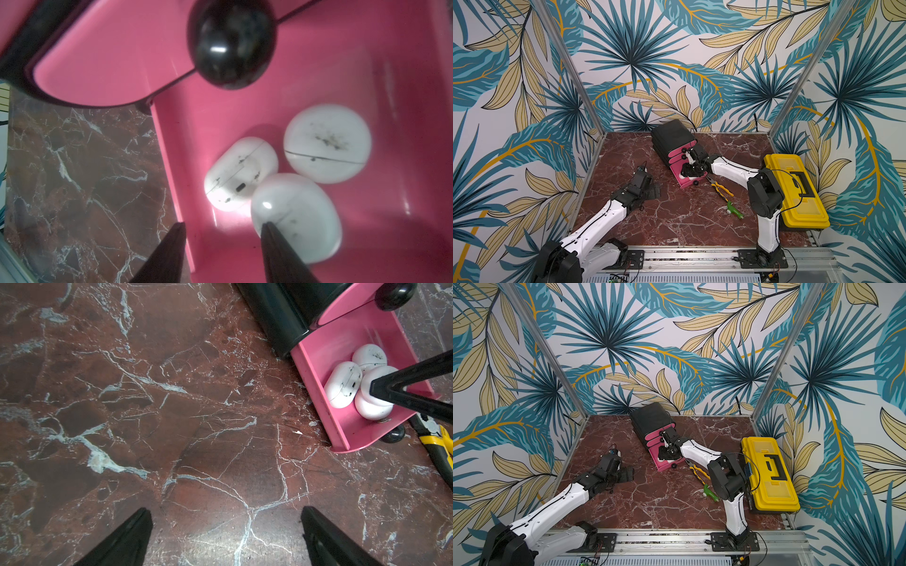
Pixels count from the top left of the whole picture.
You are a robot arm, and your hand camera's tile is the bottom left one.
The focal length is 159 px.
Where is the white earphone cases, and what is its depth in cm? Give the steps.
Pixel: (343, 387)
Opposite edges: (329, 377), (356, 392)
Span in the image = √((356 - 329)² + (392 - 377)²) = 31 px
True span ≈ 3.9 cm
Distance from the camera = focal length × true span / span in the image = 159 × 3.9 / 31 = 20.0 cm
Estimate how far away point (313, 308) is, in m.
0.15
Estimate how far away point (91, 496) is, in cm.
17.1
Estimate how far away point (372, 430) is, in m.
0.21
